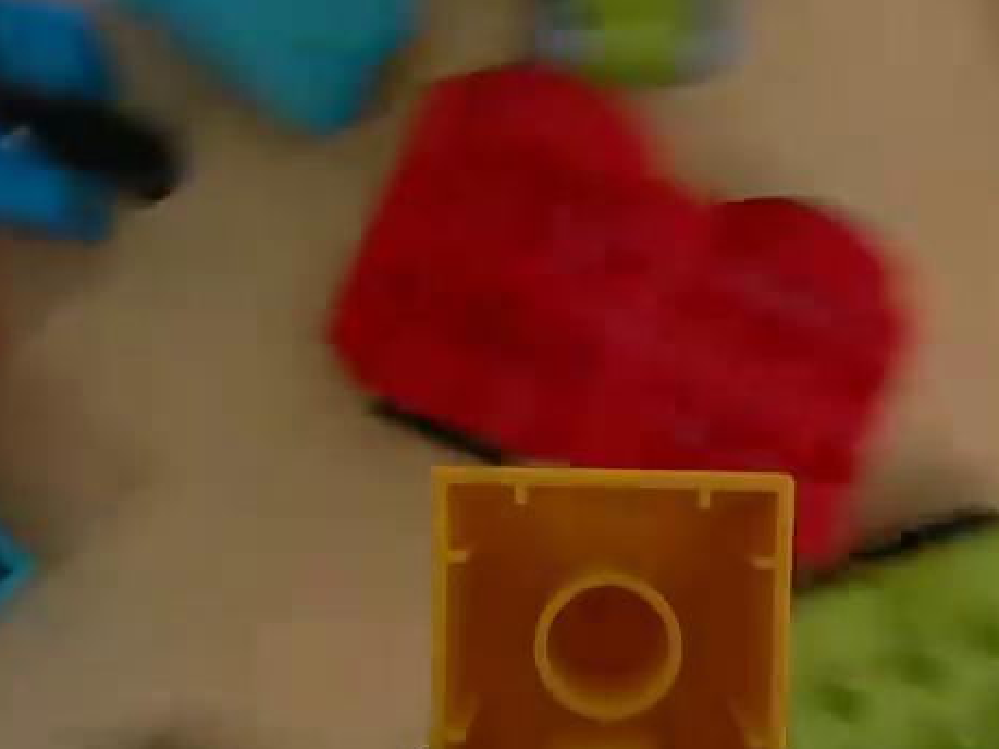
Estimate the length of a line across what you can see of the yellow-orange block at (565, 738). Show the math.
True size ≈ 3.3 cm
Edges: (432, 735), (782, 744)
Size in the image = √((782 - 432)² + (744 - 735)²) = 350 px
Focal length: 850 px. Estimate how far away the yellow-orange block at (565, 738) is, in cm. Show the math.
Depth = focal length · true size / size in the image = 850 · 3.3 / 350 = 8.0 cm
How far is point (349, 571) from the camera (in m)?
0.157
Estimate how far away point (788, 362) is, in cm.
14.4
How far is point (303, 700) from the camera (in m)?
0.157
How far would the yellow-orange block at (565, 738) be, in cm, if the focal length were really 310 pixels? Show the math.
Depth = focal length · true size / size in the image = 310 · 3.3 / 350 = 2.9 cm
